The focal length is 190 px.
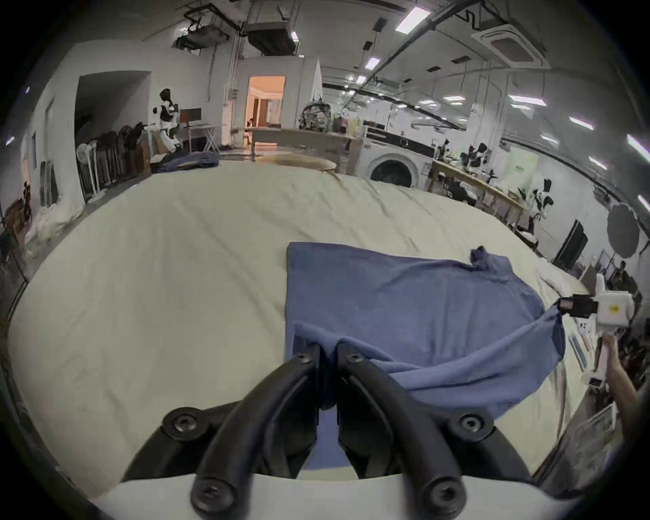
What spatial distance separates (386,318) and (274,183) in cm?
54.5

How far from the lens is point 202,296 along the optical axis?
0.730ft

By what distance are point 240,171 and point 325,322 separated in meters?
0.699

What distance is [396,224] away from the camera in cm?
50.1

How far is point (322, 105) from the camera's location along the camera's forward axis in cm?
124.8

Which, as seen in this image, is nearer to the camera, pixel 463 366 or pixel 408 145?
pixel 463 366

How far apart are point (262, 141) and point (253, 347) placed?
160.7cm

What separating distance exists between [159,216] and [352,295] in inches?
18.37

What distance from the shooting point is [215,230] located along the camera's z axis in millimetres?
335

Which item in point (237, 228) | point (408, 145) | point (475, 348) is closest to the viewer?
point (475, 348)

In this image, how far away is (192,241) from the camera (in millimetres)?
298

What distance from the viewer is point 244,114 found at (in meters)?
4.505

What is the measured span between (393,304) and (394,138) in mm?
1384

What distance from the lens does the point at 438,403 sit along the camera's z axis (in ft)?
0.416

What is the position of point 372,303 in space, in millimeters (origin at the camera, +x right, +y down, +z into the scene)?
(67, 62, 267)

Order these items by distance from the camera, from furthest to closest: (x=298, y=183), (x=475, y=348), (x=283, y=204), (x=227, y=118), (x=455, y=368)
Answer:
(x=227, y=118) → (x=298, y=183) → (x=283, y=204) → (x=475, y=348) → (x=455, y=368)

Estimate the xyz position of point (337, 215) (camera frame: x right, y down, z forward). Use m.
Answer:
(0.030, -0.112, 0.471)

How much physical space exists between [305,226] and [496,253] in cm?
66.0

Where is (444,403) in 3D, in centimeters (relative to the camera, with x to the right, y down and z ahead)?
(11.2, 13.5, 12.7)

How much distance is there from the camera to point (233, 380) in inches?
6.20

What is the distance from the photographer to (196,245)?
29.2 cm

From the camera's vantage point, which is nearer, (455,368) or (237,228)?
(455,368)

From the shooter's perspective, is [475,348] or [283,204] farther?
[283,204]
